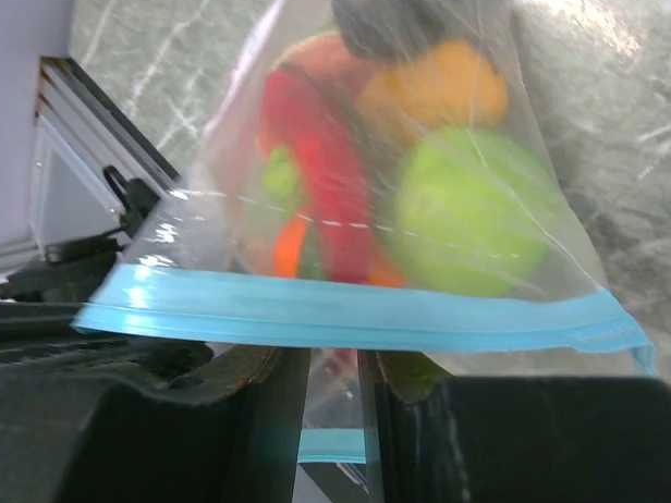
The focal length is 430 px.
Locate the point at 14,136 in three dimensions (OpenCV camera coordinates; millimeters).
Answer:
(-409, -147, 552)

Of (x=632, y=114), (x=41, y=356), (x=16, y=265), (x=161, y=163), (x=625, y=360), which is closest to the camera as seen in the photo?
(x=41, y=356)

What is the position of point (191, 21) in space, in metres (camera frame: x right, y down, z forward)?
(-0.123, -0.197, 0.366)

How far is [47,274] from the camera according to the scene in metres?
0.32

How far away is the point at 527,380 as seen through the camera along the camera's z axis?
0.110 feet

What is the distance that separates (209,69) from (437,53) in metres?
0.22

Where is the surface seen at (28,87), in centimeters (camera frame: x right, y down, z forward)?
(-36.9, -19.7, 52.0)

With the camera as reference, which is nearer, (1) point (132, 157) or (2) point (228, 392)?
(2) point (228, 392)

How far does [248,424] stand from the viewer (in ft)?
0.24

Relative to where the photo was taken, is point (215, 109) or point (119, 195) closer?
point (215, 109)

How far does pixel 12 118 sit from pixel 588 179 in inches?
24.78

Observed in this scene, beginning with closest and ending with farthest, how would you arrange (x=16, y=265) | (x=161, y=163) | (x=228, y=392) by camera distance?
1. (x=228, y=392)
2. (x=161, y=163)
3. (x=16, y=265)

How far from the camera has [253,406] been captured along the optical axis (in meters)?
0.08

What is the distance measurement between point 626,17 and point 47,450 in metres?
0.27

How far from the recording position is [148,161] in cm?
44.7

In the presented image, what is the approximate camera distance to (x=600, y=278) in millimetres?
235

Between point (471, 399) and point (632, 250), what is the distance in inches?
9.55

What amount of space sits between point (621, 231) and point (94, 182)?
0.54m

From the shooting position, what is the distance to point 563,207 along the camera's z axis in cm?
23.1

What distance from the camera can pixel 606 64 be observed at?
21.0cm

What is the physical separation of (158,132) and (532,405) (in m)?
0.46

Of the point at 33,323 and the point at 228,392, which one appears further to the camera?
the point at 33,323

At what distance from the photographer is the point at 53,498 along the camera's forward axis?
32mm
